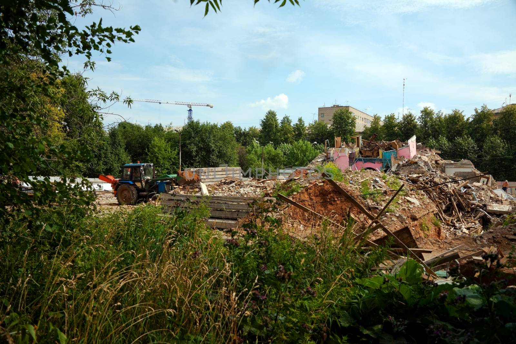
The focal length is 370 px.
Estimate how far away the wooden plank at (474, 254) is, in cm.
538.7
